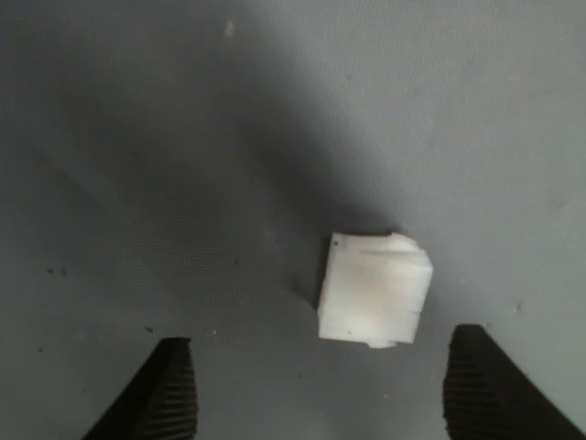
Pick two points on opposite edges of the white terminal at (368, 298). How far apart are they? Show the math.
True span ≈ 2.8 cm
Edge pixels: (359, 342), (383, 236)
Apparent span = √((383 − 359)² + (342 − 236)²) = 109 px
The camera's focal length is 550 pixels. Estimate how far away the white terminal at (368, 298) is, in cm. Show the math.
Distance = focal length × true span ÷ apparent span = 550 × 2.8 ÷ 109 = 14.1 cm
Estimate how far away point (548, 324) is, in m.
0.16
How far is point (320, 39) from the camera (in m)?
0.12
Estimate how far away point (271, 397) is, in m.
0.16
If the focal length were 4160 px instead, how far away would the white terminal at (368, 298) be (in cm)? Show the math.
Distance = focal length × true span ÷ apparent span = 4160 × 2.8 ÷ 109 = 106.9 cm
